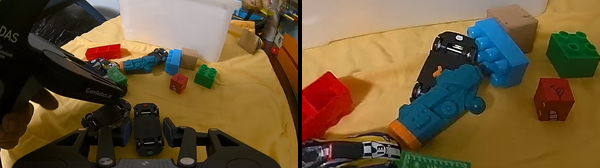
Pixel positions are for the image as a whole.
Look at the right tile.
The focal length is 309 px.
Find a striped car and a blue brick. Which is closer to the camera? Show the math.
Striped car: at (338, 156), depth ≈ 16.6 cm
Blue brick: at (499, 57), depth ≈ 20.4 cm
Comparison: 16.6 < 20.4
Closer: striped car
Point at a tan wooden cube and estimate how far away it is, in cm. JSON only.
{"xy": [514, 24], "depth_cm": 21.3}
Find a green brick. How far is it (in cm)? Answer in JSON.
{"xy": [573, 54], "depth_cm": 20.3}
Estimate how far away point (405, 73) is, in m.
0.22
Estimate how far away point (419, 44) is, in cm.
24.4
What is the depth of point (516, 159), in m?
0.18
